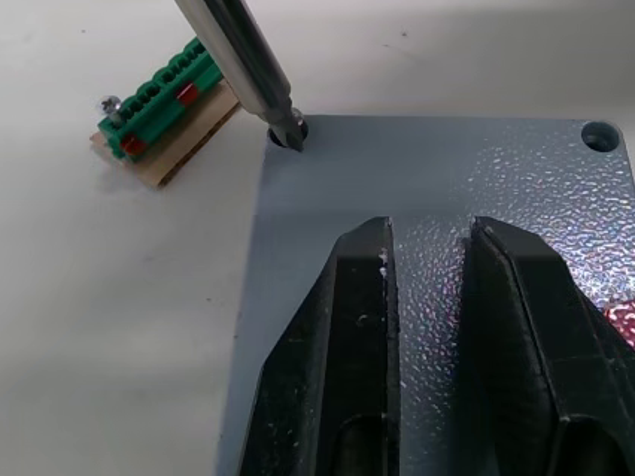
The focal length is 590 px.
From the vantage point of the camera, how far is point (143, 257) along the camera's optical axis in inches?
6.63

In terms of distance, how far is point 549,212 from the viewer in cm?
10.2

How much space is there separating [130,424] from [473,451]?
3.64 inches

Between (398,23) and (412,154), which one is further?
(398,23)

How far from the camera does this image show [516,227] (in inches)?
3.73

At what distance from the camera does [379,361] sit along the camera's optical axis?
0.210 ft

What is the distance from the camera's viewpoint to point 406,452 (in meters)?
0.085

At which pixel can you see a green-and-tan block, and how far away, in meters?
(167, 102), 0.177 meters

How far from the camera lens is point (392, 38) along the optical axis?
19.8 centimetres

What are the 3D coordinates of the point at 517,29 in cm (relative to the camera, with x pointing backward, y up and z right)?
(-19.7, 7.4, 7.1)

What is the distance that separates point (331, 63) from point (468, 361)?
0.433 ft

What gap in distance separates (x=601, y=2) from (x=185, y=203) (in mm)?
164

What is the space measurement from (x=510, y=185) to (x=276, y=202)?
4.3 centimetres

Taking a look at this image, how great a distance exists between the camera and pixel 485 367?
84mm

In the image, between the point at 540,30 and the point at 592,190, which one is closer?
the point at 592,190

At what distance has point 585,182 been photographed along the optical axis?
10.3 centimetres

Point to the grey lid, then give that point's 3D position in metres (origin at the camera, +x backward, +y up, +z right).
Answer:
(497, 193), at (-0.104, 0.008, 0.033)

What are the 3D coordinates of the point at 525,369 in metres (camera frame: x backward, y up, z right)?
(-0.066, -0.015, 0.024)

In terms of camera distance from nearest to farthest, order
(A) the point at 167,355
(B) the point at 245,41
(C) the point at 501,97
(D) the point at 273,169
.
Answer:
(B) the point at 245,41 < (D) the point at 273,169 < (A) the point at 167,355 < (C) the point at 501,97
